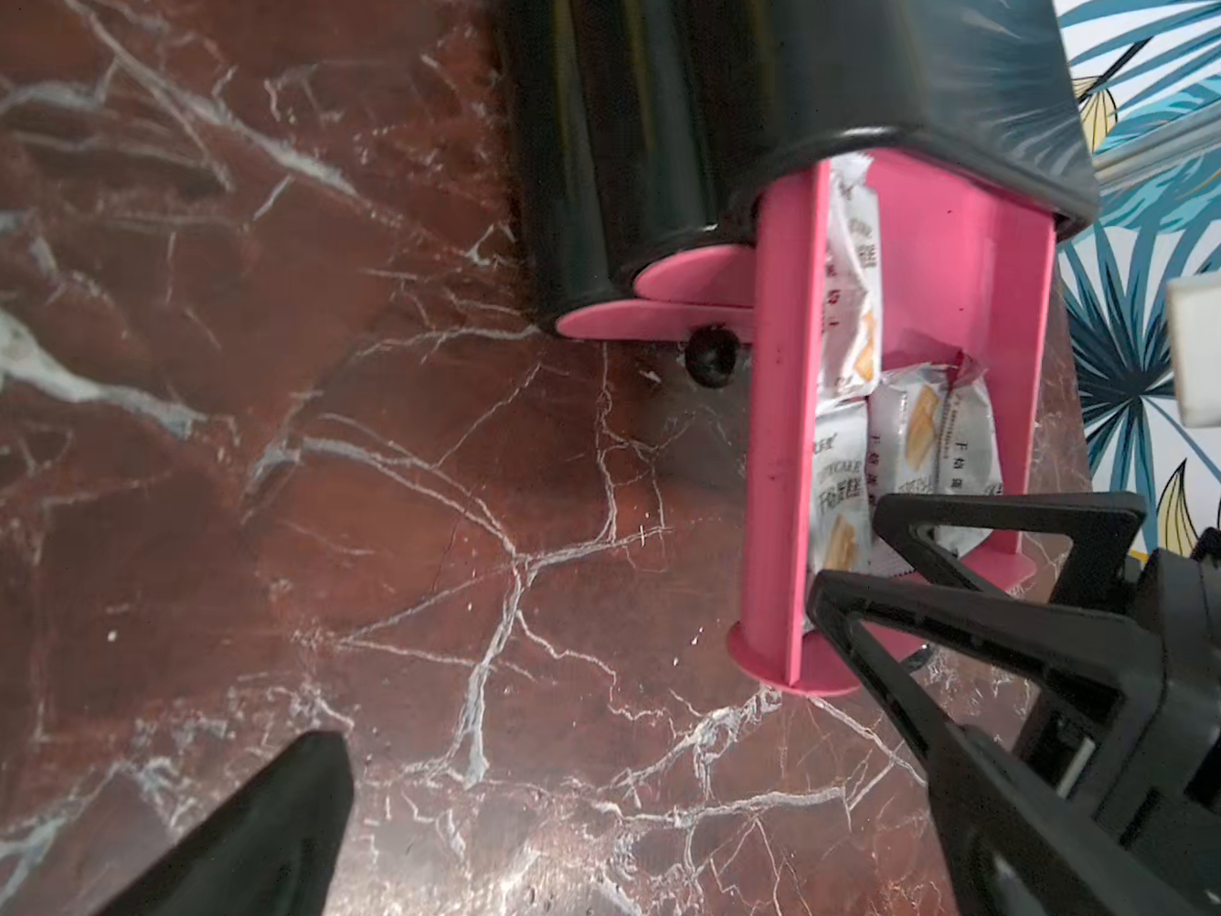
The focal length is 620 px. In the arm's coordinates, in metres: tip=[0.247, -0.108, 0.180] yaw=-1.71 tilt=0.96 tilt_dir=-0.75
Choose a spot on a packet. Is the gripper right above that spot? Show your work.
Packet: pixel (850, 272)
Spot straight below the gripper: (342, 659)
Gap right in the picture ≈ 0.095 m
Gap up in the picture ≈ 0.111 m
Picture right, in the arm's axes = (cos(yaw), sin(yaw)) = (cos(-1.71), sin(-1.71)) = (-0.139, -0.990)
Picture up, in the arm's axes = (-sin(yaw), cos(yaw)) = (0.990, -0.139)
Move = gap right × picture right + gap up × picture up = 0.095 × (-0.139, -0.990) + 0.111 × (0.990, -0.139) = (0.097, -0.109) m
Goal = tip + move = (0.247, -0.108) + (0.097, -0.109) = (0.344, -0.217) m
Length of the move = √(0.097² + (-0.109)²) = 0.146 m
Lined up (within 0.02 m)? 0.146 ≥ 0.02, so no
